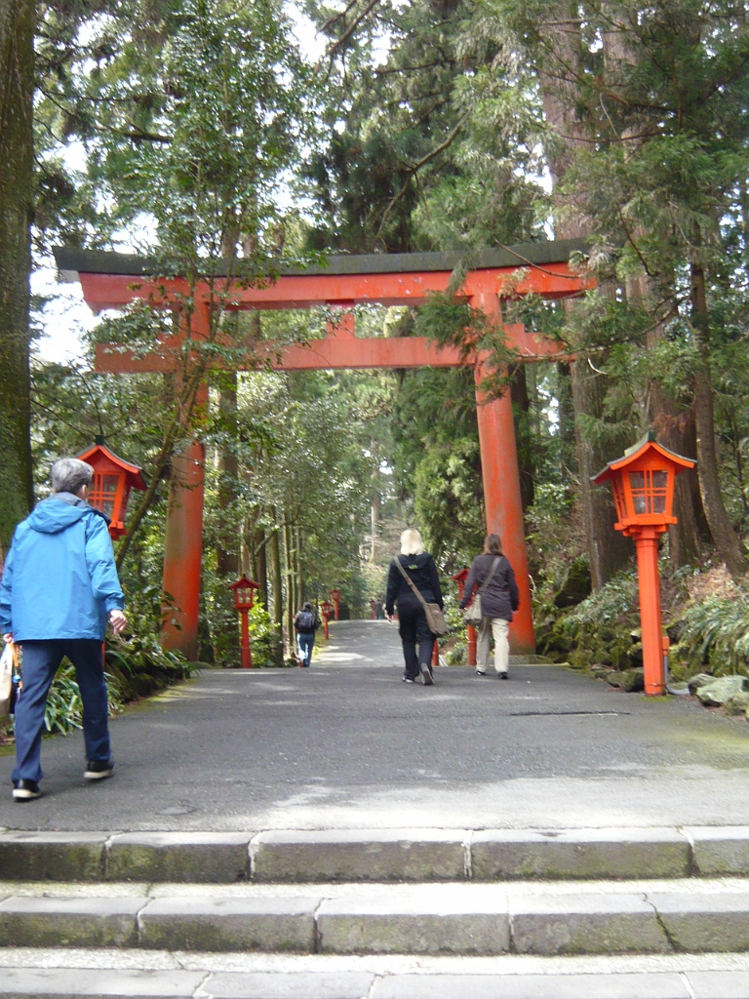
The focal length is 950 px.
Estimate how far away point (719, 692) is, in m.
7.33
